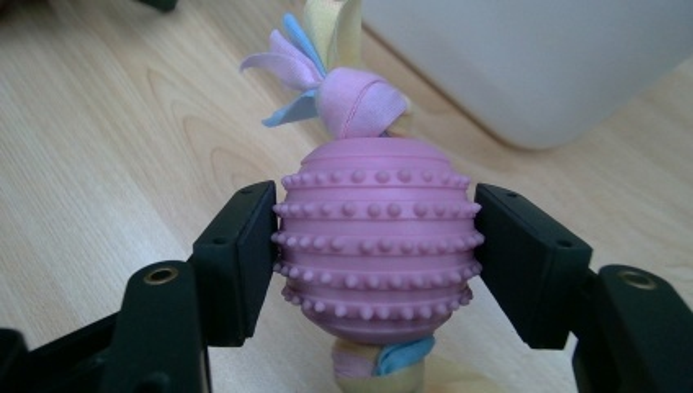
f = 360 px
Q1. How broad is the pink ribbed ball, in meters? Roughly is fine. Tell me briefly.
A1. 0.05 metres wide.

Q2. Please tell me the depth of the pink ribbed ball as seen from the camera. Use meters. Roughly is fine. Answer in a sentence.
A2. I'd estimate 0.08 metres.

